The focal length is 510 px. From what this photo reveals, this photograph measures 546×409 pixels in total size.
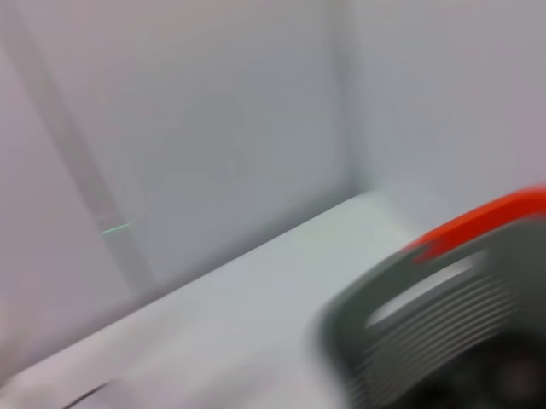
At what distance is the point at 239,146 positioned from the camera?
70.9cm

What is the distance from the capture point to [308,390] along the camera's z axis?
1.850 ft

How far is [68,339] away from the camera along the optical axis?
2.344 ft

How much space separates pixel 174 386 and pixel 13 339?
23.8cm

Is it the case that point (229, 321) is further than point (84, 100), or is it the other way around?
point (229, 321)

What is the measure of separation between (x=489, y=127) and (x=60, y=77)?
443mm

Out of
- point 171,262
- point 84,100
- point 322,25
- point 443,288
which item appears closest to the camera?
point 443,288

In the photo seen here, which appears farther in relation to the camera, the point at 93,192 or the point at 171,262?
the point at 171,262

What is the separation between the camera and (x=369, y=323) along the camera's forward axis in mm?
452

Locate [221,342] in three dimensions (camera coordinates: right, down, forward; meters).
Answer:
(-0.071, 0.169, 0.644)

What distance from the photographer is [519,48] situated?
0.434m

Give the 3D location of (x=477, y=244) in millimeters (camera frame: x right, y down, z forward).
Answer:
(178, 35, 466)

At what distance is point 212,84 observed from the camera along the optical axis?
645 millimetres

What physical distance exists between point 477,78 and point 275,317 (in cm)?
36.4

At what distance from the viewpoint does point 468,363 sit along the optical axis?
0.506m

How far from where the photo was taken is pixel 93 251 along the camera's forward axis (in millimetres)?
681

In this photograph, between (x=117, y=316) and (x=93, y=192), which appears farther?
(x=117, y=316)

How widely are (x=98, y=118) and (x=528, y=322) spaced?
50.4 centimetres

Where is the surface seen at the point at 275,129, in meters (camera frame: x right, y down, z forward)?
(-0.004, -0.108, 0.725)

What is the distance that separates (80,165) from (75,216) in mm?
69

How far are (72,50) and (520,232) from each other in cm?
48.0

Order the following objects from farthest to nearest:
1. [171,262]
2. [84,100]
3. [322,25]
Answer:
[171,262]
[322,25]
[84,100]

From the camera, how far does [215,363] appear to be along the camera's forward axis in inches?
24.40
